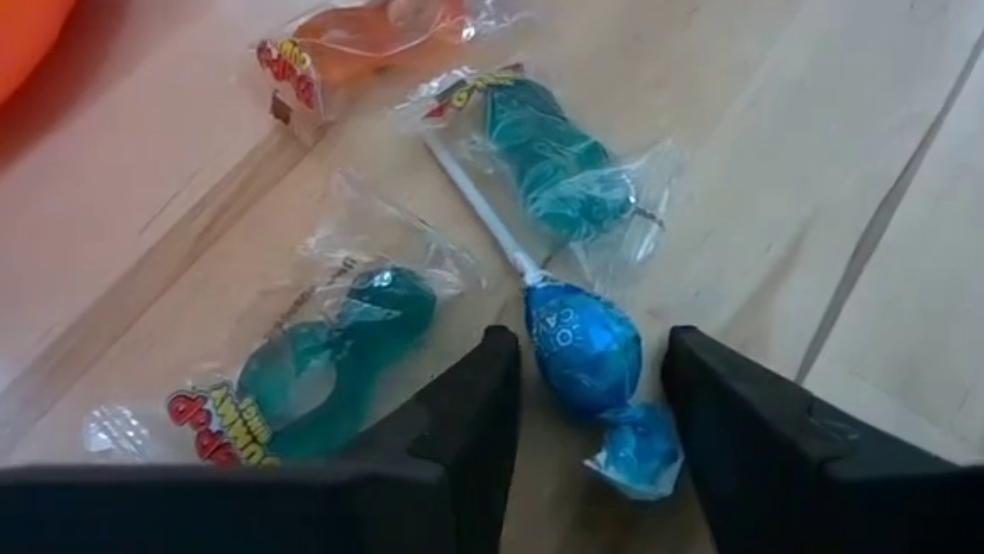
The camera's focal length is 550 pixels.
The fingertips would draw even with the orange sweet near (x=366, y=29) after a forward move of 55mm.
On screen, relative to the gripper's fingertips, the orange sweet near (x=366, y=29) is higher.
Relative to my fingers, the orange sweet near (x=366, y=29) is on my left.
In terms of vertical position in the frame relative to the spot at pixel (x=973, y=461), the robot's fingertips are further up.
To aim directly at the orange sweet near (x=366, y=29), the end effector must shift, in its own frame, up.
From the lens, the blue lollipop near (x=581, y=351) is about 95mm away.
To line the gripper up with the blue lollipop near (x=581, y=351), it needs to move 4mm to the left.
